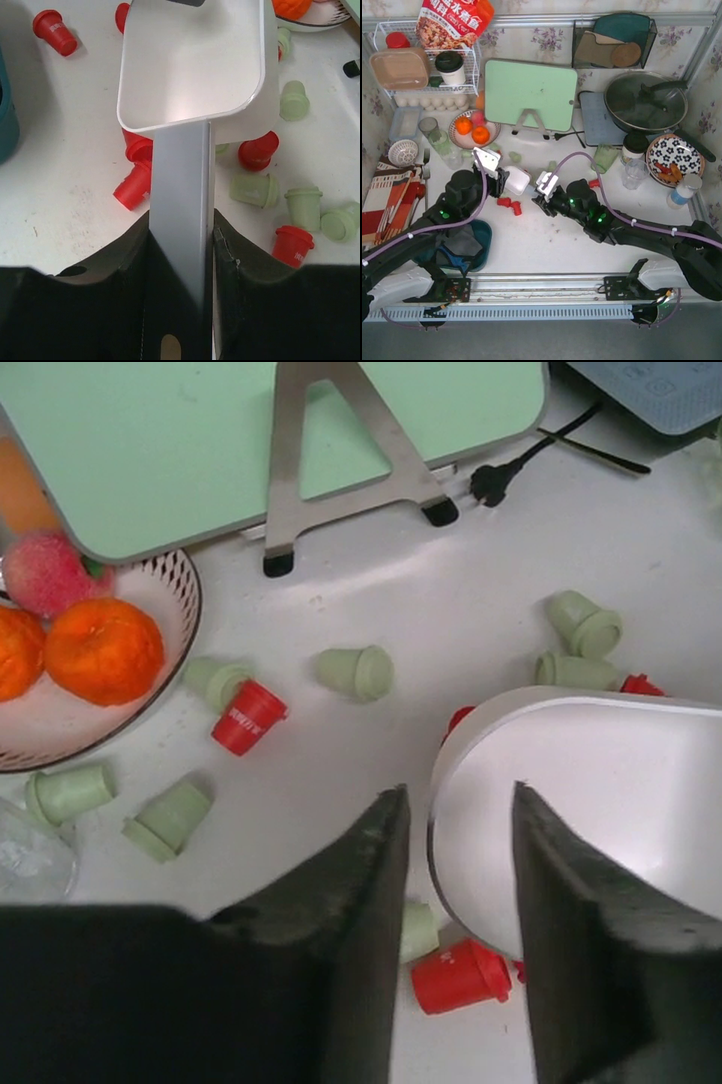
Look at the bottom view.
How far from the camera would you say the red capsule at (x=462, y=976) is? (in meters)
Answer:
0.274m
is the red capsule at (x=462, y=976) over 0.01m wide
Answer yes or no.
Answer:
yes
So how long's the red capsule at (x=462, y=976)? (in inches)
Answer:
1.9in
